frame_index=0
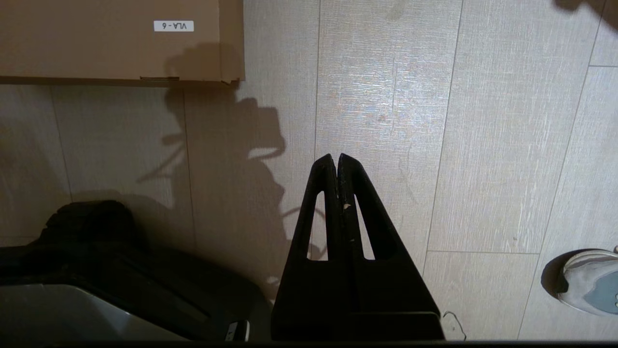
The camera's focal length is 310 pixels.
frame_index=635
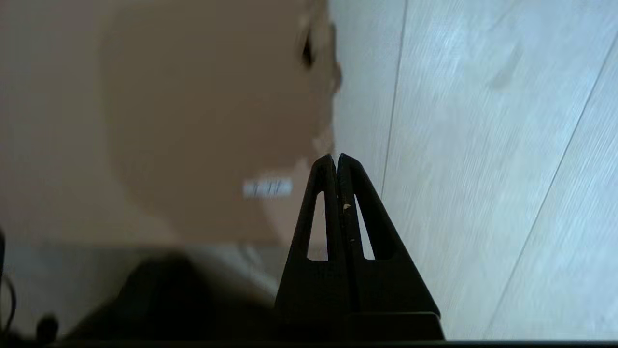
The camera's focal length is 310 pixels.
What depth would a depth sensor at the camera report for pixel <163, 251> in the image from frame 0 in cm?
53.5
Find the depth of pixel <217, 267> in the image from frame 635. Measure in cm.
53.1
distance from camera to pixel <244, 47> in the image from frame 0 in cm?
43.5
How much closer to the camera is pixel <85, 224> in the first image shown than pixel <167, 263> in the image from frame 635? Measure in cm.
8.0
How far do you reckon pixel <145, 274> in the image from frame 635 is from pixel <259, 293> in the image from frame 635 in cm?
18.8
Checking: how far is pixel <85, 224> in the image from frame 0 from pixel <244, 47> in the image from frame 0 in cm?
33.4
